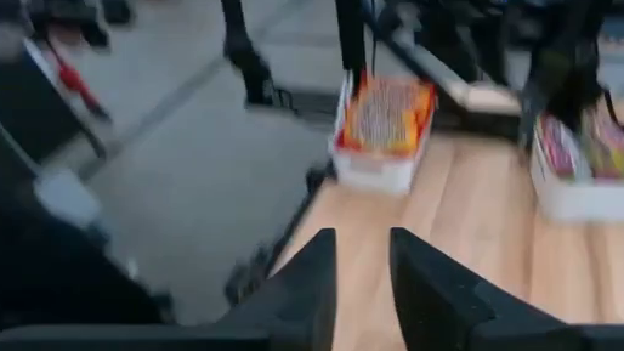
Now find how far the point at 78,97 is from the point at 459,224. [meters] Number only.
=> 2.69
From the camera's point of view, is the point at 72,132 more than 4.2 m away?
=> no
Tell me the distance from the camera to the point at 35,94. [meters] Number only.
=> 2.15
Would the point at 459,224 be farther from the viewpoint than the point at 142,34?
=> no
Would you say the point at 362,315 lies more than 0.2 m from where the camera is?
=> yes
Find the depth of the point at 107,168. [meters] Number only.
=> 2.24
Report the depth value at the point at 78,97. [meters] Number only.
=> 2.57
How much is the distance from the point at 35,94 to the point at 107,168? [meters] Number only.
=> 0.53
